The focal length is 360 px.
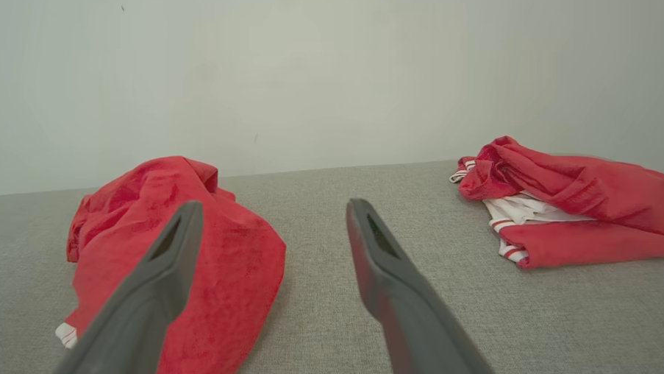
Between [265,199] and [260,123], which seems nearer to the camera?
[265,199]

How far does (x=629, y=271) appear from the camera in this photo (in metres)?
0.29

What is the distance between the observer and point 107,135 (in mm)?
639

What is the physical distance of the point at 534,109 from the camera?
0.63m

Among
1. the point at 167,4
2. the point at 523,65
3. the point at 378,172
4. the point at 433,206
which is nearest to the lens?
the point at 433,206

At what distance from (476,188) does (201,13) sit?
0.48 meters

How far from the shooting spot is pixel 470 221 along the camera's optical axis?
1.136ft

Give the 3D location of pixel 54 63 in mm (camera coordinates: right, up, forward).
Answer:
(-497, 222, 579)

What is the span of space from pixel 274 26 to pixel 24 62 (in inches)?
18.43

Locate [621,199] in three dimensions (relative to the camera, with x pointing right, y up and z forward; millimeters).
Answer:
(226, -9, 307)

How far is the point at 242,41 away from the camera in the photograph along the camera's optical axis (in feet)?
1.88

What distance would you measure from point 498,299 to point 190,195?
218 millimetres

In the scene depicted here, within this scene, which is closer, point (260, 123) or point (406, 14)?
point (406, 14)

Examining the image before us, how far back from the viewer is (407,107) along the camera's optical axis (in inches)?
24.70

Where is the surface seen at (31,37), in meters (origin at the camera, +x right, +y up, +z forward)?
(-0.529, 0.264, 0.558)

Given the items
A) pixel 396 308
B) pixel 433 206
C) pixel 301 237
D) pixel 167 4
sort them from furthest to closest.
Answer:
pixel 167 4 > pixel 433 206 > pixel 301 237 > pixel 396 308

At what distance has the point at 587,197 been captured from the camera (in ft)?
0.98

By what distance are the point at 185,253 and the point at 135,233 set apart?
142mm

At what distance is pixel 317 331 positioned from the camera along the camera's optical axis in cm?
24.2

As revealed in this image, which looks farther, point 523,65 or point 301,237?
point 523,65

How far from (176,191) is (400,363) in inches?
7.26

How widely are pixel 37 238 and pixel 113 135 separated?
33.8cm

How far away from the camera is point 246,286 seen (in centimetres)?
21.8
